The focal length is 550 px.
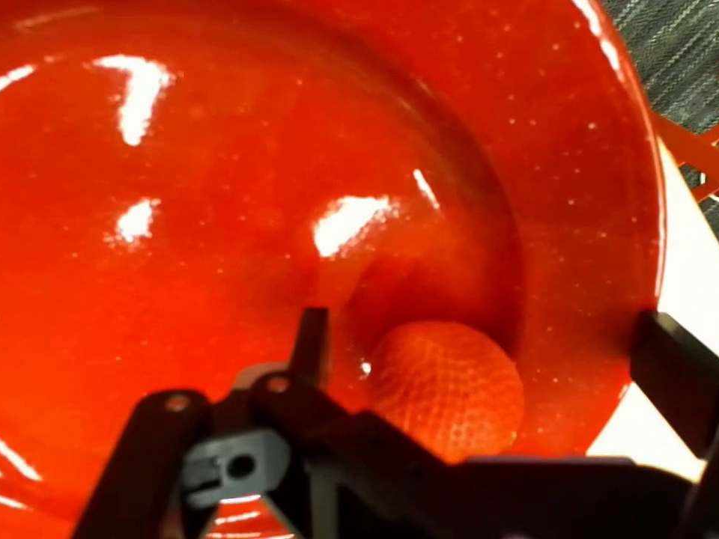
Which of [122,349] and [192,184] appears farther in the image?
[122,349]

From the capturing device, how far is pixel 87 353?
17.1 centimetres

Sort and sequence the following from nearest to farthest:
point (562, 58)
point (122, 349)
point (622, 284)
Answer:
1. point (562, 58)
2. point (622, 284)
3. point (122, 349)

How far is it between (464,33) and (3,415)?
174mm

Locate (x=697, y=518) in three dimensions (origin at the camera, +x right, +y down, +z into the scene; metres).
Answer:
(0.044, 0.033, 0.070)

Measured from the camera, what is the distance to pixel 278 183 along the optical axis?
151 mm

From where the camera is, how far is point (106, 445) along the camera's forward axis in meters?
0.185

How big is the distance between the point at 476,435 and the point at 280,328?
6.6 cm

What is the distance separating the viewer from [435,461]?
3.34 inches

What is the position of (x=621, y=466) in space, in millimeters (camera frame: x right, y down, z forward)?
(45, 34, 92)

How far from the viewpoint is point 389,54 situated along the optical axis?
130 mm

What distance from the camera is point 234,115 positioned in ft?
0.467

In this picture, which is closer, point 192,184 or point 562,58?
point 562,58

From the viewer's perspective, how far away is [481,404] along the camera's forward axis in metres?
0.148

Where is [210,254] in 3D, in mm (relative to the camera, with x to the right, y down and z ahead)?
(-43, -4, 160)

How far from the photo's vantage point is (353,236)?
15.7cm

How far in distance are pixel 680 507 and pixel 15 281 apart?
168 millimetres

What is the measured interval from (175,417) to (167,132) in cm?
7.7

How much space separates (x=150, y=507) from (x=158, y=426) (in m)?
0.020

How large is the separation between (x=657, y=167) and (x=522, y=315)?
53 millimetres

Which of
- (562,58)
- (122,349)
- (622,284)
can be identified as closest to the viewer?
(562,58)

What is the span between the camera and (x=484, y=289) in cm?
16.0

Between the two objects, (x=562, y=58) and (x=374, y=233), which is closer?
(x=562, y=58)
